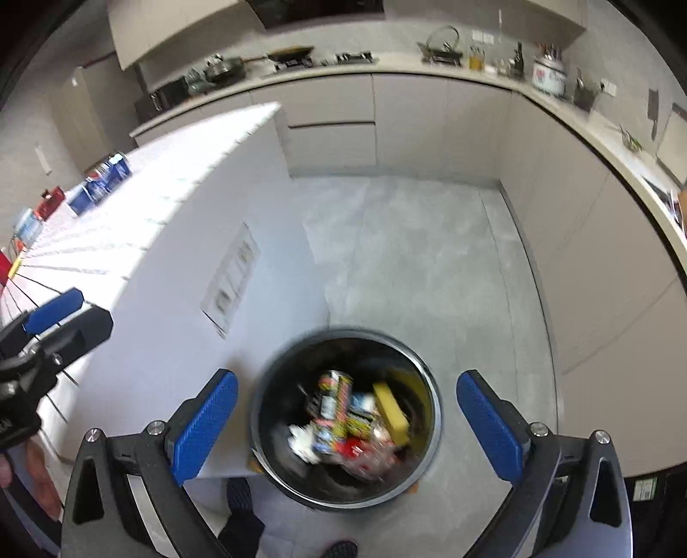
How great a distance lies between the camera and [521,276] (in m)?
1.155

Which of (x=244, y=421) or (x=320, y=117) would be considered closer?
(x=244, y=421)

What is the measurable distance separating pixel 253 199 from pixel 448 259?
1.062 metres

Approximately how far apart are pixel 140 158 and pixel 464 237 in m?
1.480

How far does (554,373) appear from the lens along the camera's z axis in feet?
2.720

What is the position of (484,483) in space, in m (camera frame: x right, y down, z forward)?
(0.509, 0.693, 0.683)

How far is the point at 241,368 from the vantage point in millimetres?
475

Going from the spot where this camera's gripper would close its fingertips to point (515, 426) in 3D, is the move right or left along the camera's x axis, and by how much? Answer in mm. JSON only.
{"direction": "right", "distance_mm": 53}

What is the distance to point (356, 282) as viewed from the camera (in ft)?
4.080

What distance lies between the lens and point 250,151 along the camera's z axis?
0.392m

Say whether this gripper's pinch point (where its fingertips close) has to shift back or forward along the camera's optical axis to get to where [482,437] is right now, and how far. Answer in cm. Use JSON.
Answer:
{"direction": "back", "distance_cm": 5.3}

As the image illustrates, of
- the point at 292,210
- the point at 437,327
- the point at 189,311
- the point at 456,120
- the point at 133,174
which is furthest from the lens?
the point at 456,120

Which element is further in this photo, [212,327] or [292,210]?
[292,210]

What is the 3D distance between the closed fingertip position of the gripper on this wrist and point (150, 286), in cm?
24.2

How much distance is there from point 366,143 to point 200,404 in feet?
5.799

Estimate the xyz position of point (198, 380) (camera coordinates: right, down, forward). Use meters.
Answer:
(-0.226, 0.131, 0.344)

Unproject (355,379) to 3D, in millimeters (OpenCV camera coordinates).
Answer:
(18, 155, 471)

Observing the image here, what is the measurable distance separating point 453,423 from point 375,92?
66.78 inches

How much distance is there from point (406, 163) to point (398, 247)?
0.694 m

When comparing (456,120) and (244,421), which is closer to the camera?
(244,421)

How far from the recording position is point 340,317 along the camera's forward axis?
115.0 centimetres

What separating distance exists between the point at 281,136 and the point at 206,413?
0.579m

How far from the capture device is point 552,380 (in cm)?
84.6

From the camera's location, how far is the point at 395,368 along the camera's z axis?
375 millimetres

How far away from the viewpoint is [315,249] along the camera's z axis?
4.566ft

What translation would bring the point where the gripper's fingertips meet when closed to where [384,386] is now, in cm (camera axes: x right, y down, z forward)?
(6.6, 12.0, 30.0)

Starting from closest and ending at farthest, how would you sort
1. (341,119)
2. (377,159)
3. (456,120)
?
(456,120), (341,119), (377,159)
